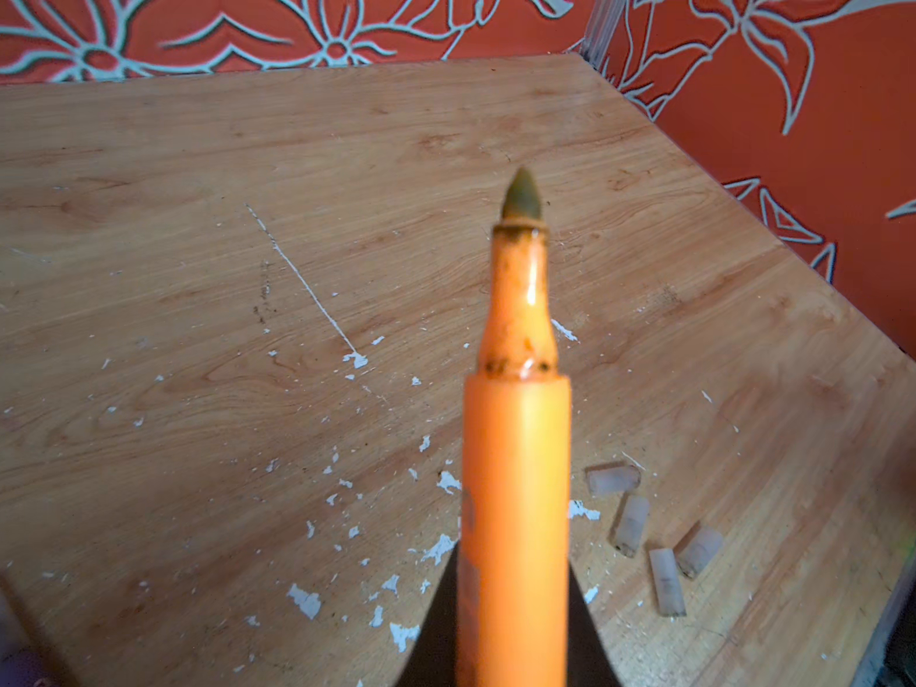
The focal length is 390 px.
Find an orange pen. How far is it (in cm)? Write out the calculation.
Position in the image: (510, 659)
Edge pixels: (463, 433), (569, 434)
Span in the image = √((569 - 463)² + (434 - 433)²) = 106 px
Real span ≈ 1.4 cm
Depth = focal length · real span / span in the image = 390 · 1.4 / 106 = 5.2 cm
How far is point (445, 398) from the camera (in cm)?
29.1
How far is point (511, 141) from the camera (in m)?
0.48
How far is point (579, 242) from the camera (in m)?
0.42
